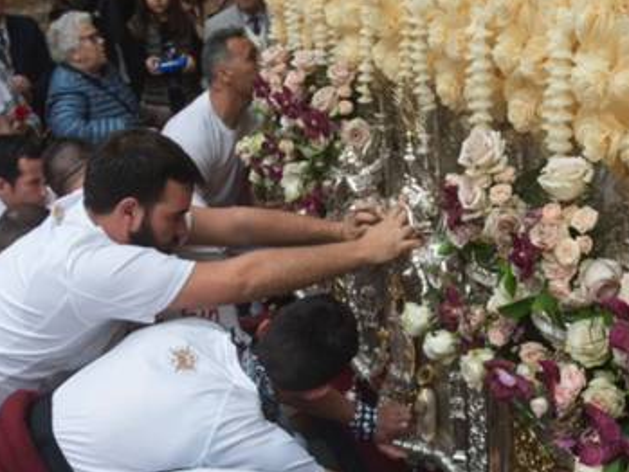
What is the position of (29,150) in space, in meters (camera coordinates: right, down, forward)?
(-1.07, -0.32, 3.19)

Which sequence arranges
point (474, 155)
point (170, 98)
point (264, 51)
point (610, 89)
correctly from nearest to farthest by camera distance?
point (610, 89), point (474, 155), point (264, 51), point (170, 98)

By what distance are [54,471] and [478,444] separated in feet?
3.64

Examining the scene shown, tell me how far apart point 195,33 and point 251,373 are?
403 cm

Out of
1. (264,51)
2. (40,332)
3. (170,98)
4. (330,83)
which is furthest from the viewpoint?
(170,98)

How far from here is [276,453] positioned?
2.06 meters

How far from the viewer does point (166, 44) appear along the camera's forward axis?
18.3 ft

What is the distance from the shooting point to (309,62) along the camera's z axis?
3029 millimetres

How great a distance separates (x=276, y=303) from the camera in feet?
12.6

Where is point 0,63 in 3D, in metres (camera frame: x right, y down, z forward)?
(-1.98, -1.08, 5.37)

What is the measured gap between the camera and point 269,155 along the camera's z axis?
339 centimetres

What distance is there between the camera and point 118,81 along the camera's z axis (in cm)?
469

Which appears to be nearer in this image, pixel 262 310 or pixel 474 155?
pixel 474 155

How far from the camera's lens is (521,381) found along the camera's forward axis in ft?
5.40

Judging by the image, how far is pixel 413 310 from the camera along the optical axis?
2.13 m

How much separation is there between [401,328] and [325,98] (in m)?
0.82

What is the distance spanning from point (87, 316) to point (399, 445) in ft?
3.33

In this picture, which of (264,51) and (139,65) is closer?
(264,51)

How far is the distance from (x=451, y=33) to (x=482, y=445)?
1.08m

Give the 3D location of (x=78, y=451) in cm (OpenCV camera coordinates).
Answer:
(-58, 53, 203)

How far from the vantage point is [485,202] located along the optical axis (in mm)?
1797

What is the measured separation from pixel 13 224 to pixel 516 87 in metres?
1.84
